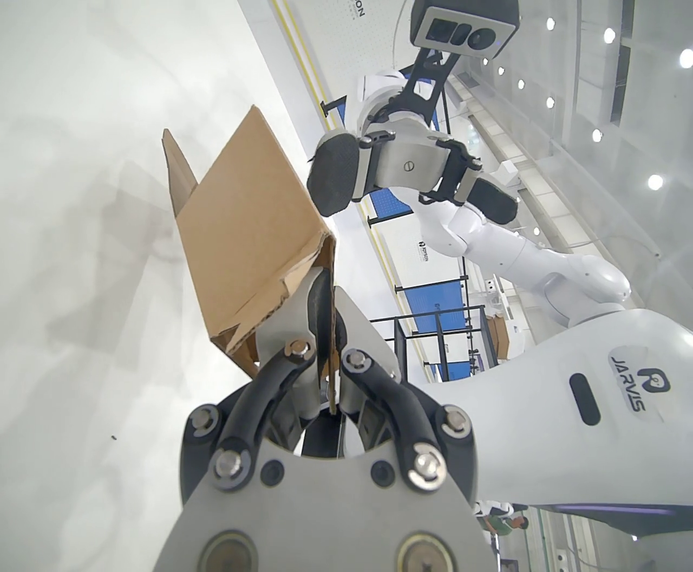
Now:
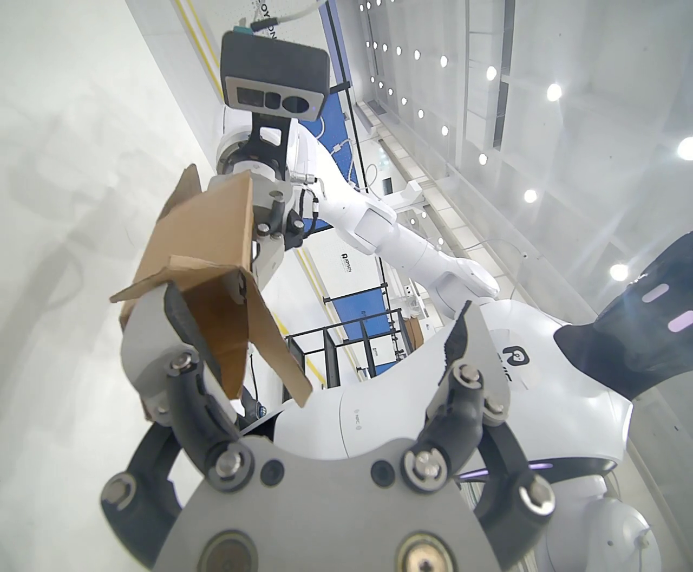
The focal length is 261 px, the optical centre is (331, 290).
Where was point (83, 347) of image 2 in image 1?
[200, 321]
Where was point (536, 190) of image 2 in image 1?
[663, 175]
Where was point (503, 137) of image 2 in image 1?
[624, 111]
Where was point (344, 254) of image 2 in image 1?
[421, 242]
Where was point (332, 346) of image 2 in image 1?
[402, 338]
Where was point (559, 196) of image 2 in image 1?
[691, 185]
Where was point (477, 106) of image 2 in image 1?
[591, 74]
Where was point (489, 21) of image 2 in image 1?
out of view
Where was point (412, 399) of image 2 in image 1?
[509, 412]
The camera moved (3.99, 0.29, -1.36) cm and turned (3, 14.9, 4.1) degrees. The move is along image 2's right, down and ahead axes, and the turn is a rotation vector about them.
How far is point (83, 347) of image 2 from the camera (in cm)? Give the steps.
Match in image 1: (200, 321)
Lens distortion: too large to triangulate
Depth by eye: about 23.5 cm
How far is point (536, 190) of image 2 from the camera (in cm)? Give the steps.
Match in image 1: (663, 175)
Lens distortion: too large to triangulate
Depth by eye: about 365.7 cm
